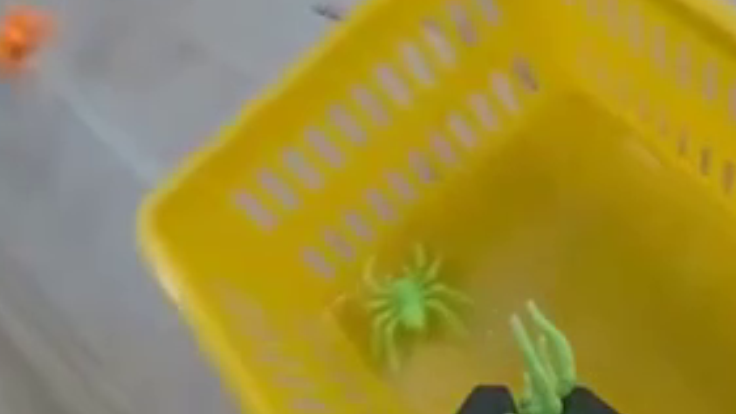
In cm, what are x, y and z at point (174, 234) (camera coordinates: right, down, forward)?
(-4.0, 0.6, 18.3)

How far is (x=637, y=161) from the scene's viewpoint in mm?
199

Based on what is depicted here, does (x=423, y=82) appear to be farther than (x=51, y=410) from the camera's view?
No

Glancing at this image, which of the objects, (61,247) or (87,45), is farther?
(87,45)

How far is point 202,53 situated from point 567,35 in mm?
133

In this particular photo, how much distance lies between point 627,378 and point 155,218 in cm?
10.7

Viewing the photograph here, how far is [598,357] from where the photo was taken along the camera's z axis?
18.5 cm

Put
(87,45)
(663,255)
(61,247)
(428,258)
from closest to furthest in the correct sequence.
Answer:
1. (663,255)
2. (428,258)
3. (61,247)
4. (87,45)

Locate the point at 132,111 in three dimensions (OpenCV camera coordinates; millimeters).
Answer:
(-75, -30, 290)

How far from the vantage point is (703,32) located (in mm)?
152

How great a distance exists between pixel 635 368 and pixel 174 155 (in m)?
0.158

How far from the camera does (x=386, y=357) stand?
20.6 centimetres

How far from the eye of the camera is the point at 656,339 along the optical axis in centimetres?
18.1

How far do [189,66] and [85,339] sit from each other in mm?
93

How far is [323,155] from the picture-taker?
0.196 meters

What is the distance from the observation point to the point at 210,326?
165 millimetres

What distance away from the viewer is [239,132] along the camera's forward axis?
0.602ft

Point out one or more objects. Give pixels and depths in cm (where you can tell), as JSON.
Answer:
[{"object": "yellow basket", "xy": [661, 305], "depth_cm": 18.4}, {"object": "light green spider", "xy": [535, 389]}]
